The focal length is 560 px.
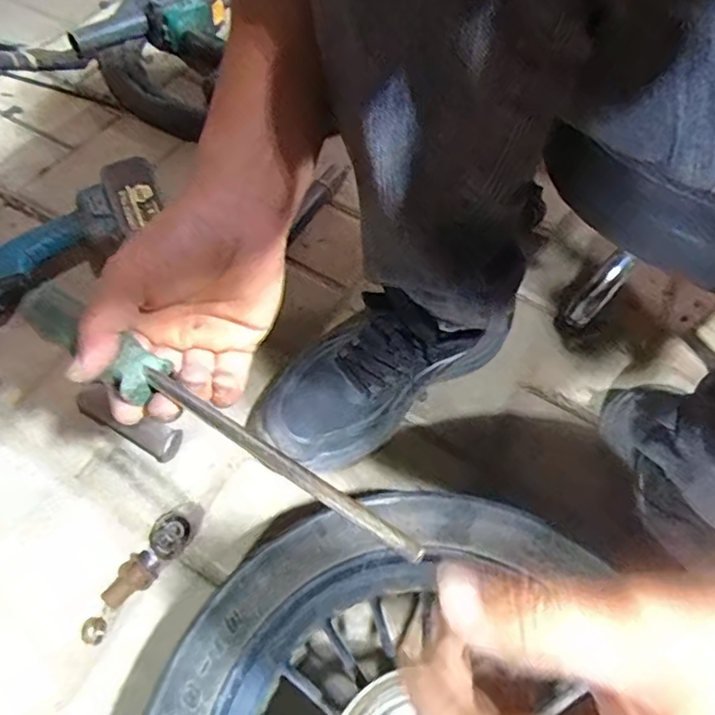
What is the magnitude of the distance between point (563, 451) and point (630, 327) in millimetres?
164

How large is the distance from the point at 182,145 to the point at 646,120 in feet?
1.719

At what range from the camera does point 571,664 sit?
0.557ft

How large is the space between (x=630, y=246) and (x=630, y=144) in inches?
3.42

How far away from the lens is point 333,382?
474 mm

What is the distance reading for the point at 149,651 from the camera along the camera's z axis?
418 mm

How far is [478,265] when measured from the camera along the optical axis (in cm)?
38.4

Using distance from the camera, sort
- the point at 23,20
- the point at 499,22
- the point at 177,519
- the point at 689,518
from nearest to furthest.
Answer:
the point at 499,22
the point at 689,518
the point at 177,519
the point at 23,20

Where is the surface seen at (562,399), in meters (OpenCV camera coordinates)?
(0.198, 0.040, 0.553)

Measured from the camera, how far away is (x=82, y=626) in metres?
0.418

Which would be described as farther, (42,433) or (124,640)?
(42,433)

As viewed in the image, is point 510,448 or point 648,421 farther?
point 510,448

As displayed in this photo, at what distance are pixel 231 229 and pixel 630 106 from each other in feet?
0.820

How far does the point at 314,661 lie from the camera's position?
1.378ft

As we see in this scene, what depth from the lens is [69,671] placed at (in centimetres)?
40.7

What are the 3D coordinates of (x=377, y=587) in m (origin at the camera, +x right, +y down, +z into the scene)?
(0.014, 0.161, 0.402)

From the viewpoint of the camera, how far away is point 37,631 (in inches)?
16.37

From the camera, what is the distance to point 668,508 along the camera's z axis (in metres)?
0.404

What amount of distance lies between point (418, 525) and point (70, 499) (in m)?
0.289

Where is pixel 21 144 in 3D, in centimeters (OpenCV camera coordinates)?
(-40.9, -25.9, 64.6)

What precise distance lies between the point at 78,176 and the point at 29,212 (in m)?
0.082

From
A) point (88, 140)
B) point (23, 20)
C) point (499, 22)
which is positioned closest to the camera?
point (499, 22)

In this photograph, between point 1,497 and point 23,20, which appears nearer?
point 1,497
